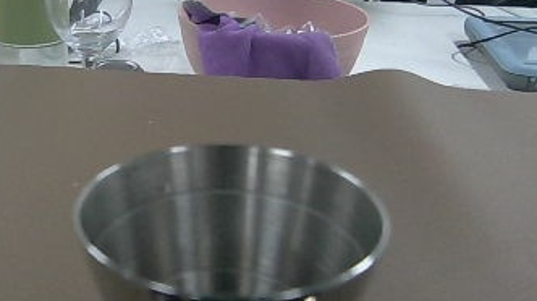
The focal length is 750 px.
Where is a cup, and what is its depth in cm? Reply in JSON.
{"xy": [232, 253], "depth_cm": 13.2}
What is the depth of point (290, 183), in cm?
13.3
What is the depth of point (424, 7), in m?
1.19
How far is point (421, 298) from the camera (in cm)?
31.5
